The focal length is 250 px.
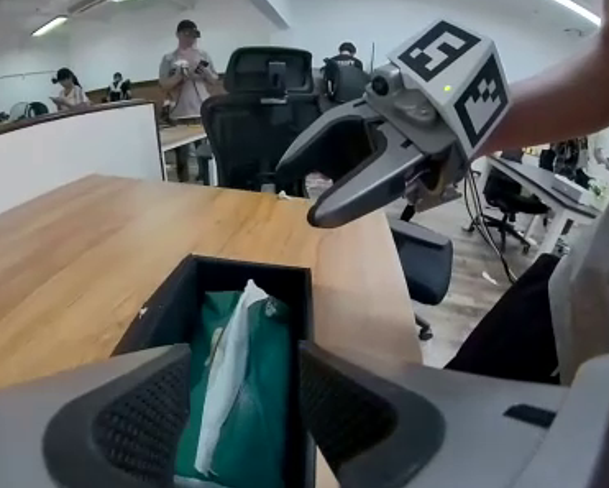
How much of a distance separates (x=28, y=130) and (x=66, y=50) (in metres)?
6.088

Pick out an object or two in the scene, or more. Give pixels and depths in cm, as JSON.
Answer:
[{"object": "green tissue pack", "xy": [247, 393], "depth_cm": 13.7}, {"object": "white tissue", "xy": [228, 347], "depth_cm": 15.6}]

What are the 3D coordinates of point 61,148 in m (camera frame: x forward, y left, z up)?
(0.545, 0.815, 0.319)

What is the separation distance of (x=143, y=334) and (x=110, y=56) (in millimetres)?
5966

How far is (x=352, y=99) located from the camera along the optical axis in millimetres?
909

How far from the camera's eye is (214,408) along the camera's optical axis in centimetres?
12.3

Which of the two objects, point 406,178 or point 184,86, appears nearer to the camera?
point 406,178

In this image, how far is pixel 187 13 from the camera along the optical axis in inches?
116.05

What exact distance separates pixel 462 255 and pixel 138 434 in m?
2.288

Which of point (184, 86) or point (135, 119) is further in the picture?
point (184, 86)

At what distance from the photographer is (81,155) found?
2.076ft

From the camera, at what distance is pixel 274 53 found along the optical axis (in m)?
0.705

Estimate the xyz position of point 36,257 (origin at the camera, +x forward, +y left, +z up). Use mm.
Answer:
(298, 495, -40)

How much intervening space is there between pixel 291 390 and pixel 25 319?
36.8 cm

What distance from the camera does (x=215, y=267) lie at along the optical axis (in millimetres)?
238

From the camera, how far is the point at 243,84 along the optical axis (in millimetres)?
774

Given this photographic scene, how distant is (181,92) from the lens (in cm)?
182.3
